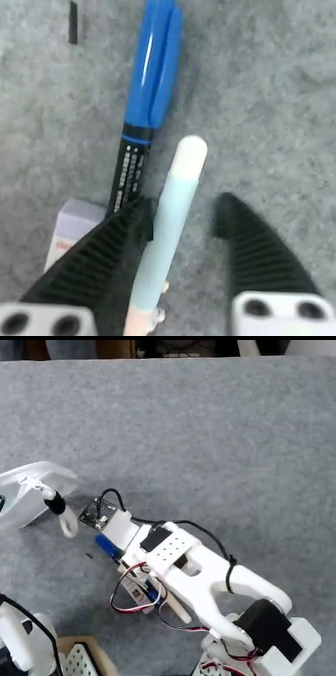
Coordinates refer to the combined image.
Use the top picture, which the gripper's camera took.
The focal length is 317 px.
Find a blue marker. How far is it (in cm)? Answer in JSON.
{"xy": [155, 70], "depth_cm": 10.0}
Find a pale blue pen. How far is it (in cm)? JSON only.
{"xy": [175, 210], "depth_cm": 11.9}
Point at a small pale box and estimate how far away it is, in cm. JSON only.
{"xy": [68, 228], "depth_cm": 11.0}
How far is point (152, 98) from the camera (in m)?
0.103
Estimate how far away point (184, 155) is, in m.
0.114
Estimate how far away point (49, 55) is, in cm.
10.6
